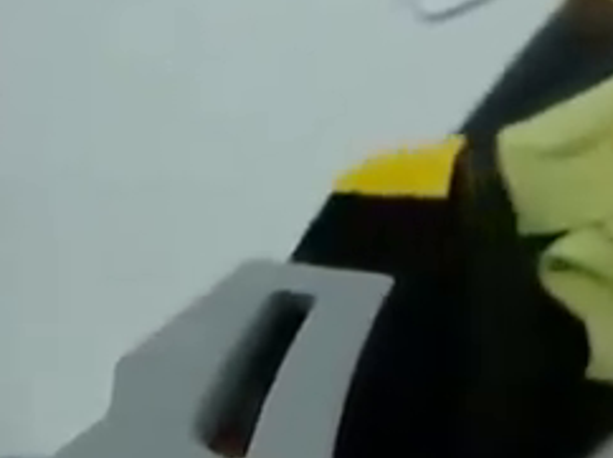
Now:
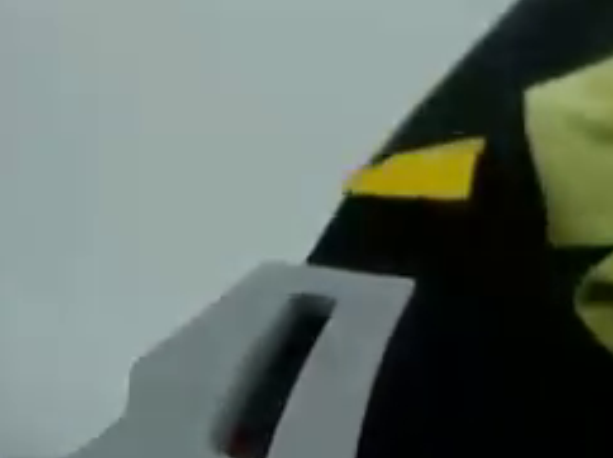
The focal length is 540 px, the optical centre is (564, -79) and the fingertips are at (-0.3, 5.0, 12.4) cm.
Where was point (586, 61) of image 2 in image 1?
[547, 106]
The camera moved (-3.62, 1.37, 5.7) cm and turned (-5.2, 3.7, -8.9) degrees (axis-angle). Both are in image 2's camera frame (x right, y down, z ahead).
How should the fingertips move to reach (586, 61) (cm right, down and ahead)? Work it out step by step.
In image 1: (547, 106)
Lens distortion: small
Corrected for the turn = (547, 106) rotated by (5.2, -3.7, 8.9) degrees = (489, 46)
Shift in x = 489 - 586 = -97 px
Pixels from centre = 489 - 564 = -75 px
Depth = (focal length * move right - pixels from centre * move ahead) / shift = (540 * (-3.62) - (-75) * 5.7) / (-97) = (-1954.8 - (-427.5)) / (-97) = -1527.3 / (-97) = 15.7 cm
Right of the camera = (x - centre x) * depth / focal length = (586 - 564) * 15.7 / 540 = 0.6 cm
Down from the camera = (y - centre y) * depth / focal length = (61 - (-79)) * 15.7 / 540 = 4.1 cm
Offset = (right, down, depth) - fingertips = (0.6, 4.1, 15.7) - (-0.3, 5.0, 12.4) = (0.9, -0.9, 3.3) cm
If I closed now, would that point be between the fingertips? no
